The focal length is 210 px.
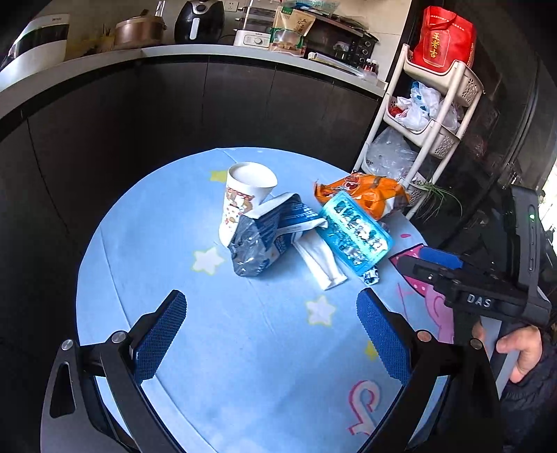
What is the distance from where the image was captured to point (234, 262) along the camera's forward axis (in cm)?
22.1

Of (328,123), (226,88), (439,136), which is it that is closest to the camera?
(439,136)

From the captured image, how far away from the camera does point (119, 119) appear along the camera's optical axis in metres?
0.571

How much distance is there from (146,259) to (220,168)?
0.702 ft

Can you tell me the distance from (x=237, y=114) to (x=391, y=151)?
75.4 cm

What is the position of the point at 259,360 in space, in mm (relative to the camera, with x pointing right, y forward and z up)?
(-12, 172, -115)

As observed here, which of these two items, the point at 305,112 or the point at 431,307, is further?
the point at 305,112

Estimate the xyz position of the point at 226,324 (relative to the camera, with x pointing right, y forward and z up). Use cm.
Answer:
(-4.5, 18.9, -8.6)

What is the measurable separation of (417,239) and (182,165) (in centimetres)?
46.6

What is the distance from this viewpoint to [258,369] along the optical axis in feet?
0.544

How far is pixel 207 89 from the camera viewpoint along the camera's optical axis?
76.5 cm

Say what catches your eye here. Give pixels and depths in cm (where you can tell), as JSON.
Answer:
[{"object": "white wrapper", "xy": [322, 259], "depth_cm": 26.0}, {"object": "dark counter", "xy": [173, 91], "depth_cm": 72.1}, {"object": "orange bag", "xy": [362, 192]}, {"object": "light blue packet", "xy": [355, 235], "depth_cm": 25.5}, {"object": "dark blue bag", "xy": [268, 236], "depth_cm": 20.5}, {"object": "white shelf rack", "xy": [428, 115], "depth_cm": 57.6}]

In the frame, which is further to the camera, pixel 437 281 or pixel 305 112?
pixel 305 112

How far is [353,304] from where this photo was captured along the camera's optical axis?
23.3cm

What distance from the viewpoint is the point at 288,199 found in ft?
0.784

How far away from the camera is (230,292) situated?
0.703 feet

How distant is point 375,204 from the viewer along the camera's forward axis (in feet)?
0.804

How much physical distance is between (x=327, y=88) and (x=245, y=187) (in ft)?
3.234
